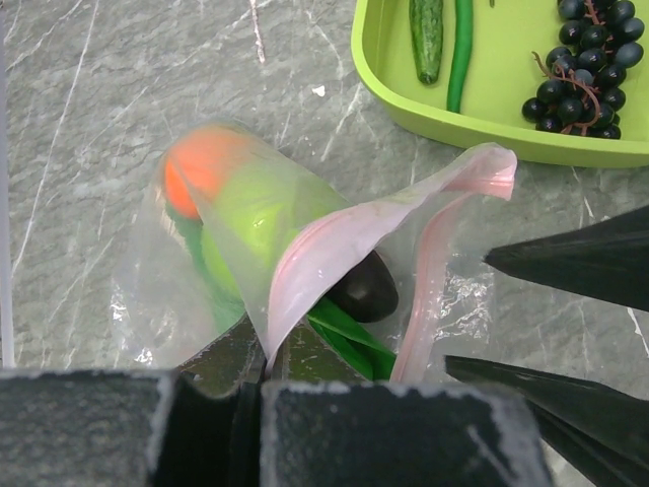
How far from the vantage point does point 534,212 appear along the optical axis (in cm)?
35.6

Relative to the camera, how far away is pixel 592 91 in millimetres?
336

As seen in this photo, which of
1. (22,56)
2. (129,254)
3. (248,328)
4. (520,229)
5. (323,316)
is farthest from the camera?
(22,56)

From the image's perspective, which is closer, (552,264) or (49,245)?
(552,264)

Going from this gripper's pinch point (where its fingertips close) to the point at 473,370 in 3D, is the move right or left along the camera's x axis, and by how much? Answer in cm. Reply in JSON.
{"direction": "right", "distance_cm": 6.9}

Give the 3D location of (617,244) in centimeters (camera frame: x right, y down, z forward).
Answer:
(9.6, 0.0, 14.9)

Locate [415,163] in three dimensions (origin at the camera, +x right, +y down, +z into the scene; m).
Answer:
(0.076, -0.067, 0.376)

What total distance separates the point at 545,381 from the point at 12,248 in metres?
0.452

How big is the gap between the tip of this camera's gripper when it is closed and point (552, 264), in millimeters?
106

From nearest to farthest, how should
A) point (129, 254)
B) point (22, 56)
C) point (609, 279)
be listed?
point (609, 279) < point (129, 254) < point (22, 56)

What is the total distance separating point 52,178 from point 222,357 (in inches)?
16.52

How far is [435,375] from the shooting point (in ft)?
1.095

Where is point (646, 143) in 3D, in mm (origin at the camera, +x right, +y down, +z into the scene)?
(197, -61, 278)

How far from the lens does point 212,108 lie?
0.411 m

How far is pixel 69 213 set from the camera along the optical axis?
15.81 inches

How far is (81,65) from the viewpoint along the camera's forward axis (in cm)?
44.1

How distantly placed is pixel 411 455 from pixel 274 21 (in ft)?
1.514

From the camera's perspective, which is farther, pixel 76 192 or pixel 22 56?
pixel 22 56

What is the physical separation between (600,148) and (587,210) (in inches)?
3.36

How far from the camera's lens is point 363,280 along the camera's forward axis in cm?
26.6

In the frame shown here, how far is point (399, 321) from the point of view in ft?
1.094

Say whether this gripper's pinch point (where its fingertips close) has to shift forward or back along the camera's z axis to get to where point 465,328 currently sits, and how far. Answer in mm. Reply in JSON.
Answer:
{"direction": "forward", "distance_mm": 192}

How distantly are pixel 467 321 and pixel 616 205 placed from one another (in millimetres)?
147

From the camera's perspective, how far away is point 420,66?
1.237 feet

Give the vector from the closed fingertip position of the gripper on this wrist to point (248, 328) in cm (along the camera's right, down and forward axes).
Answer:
(-0.3, 0.2, -4.5)

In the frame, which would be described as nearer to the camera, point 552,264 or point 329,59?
point 552,264

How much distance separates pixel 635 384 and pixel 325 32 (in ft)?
1.260
